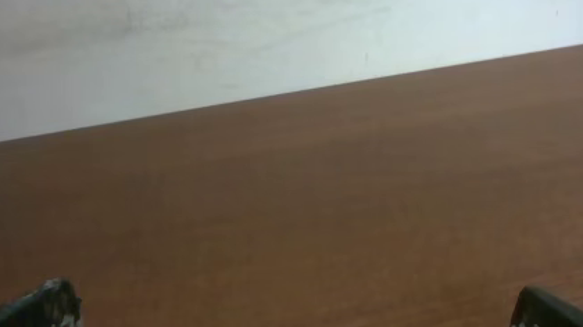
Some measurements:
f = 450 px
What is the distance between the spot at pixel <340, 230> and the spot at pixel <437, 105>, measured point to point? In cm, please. 24.2 centimetres
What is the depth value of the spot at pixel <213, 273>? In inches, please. 13.9 inches
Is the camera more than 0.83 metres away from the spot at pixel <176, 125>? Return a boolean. false
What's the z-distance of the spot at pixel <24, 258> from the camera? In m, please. 0.406 metres
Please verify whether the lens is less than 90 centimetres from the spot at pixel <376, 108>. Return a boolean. true
